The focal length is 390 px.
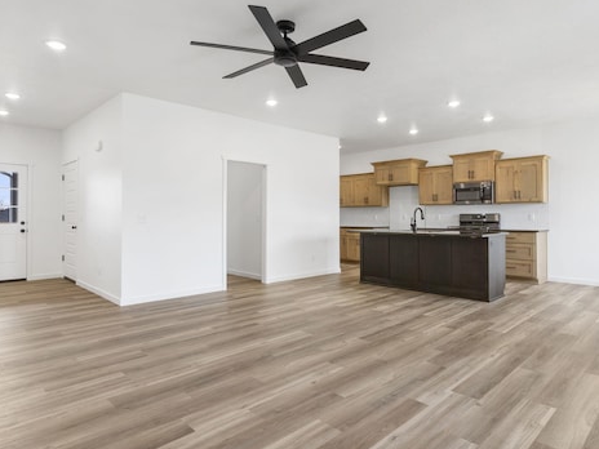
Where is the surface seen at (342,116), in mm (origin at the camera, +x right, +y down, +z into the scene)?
(728, -1804, 6459)

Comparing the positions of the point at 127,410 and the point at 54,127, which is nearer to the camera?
the point at 127,410

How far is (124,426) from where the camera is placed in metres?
2.23

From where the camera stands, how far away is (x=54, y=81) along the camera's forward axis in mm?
4754

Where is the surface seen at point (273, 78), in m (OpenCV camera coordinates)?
(-0.31, -1.74, 4.60)

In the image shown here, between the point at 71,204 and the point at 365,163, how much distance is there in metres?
6.59

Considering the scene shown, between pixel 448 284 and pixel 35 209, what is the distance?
291 inches

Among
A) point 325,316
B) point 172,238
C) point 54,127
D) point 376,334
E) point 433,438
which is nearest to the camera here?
point 433,438

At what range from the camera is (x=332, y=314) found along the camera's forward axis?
15.4 feet

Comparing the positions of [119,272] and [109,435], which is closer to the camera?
[109,435]

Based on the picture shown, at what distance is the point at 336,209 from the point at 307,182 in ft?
3.28

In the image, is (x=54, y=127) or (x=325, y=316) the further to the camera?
(x=54, y=127)

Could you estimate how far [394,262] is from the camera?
642 centimetres

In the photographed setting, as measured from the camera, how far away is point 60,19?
327cm

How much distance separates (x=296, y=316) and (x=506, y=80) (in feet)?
12.6

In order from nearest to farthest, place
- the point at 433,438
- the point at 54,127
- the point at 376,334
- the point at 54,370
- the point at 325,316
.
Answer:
the point at 433,438, the point at 54,370, the point at 376,334, the point at 325,316, the point at 54,127

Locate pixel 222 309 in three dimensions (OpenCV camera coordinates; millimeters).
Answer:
(-972, 1072, 4973)

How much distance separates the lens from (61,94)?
527 cm

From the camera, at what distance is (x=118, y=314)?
474 centimetres

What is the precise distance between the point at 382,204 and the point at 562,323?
5.54 m

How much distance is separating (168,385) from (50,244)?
6.11 metres

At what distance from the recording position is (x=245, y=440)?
2079 millimetres

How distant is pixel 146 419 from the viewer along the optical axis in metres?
2.30
